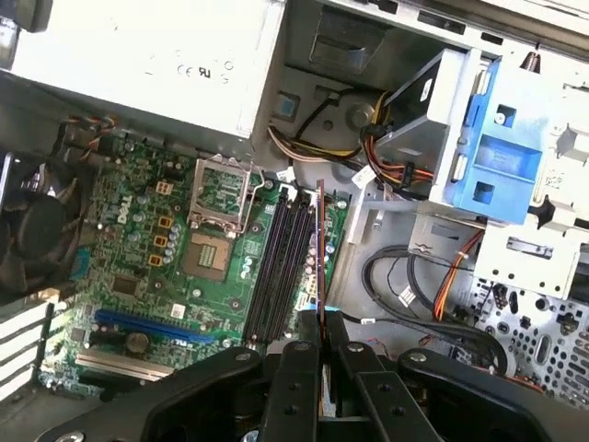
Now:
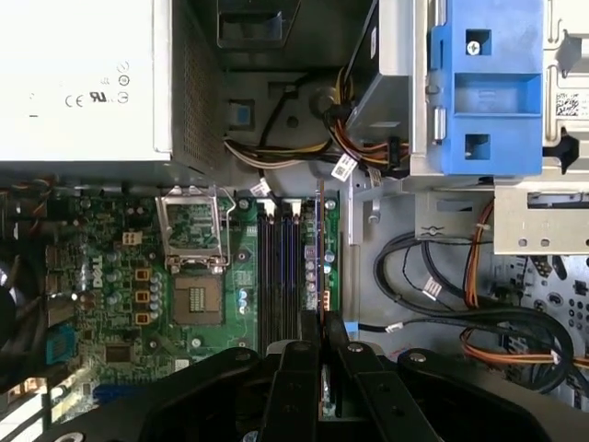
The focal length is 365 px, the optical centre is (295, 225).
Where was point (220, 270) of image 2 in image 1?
[234, 235]
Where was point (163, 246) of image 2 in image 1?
[190, 202]
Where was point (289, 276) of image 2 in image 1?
[291, 256]
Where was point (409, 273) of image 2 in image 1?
[391, 279]
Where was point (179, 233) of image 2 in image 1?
[205, 194]
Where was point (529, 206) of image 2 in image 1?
[507, 247]
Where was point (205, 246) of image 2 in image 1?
[226, 211]
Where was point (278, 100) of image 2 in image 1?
[320, 103]
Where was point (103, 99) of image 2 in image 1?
[208, 76]
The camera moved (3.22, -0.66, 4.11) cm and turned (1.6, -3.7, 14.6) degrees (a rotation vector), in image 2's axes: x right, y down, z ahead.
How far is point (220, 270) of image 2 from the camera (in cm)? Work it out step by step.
Same point in image 1: (234, 235)
Lens distortion: small
Corrected for the turn = (234, 235) rotated by (-1.6, 3.7, -14.6) degrees = (263, 257)
Disparity in x = 263 - 220 = 43 px
Pixels from centre = 263 - 295 = -32 px
Depth = (focal length · move right - pixels from centre · move ahead) / disparity = (365 · 3.22 - (-32) · 4.11) / 43 = (1175.3 - (-131.52)) / 43 = 1306.82 / 43 = 30.4 cm
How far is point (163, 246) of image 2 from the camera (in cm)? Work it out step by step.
Same point in image 1: (190, 202)
Lens distortion: small
Corrected for the turn = (190, 202) rotated by (-1.6, 3.7, -14.6) degrees = (214, 236)
Disparity in x = 214 - 163 = 51 px
Pixels from centre = 214 - 295 = -81 px
Depth = (focal length · move right - pixels from centre · move ahead) / disparity = (365 · 3.22 - (-81) · 4.11) / 51 = (1175.3 - (-332.91)) / 51 = 1508.21 / 51 = 29.6 cm
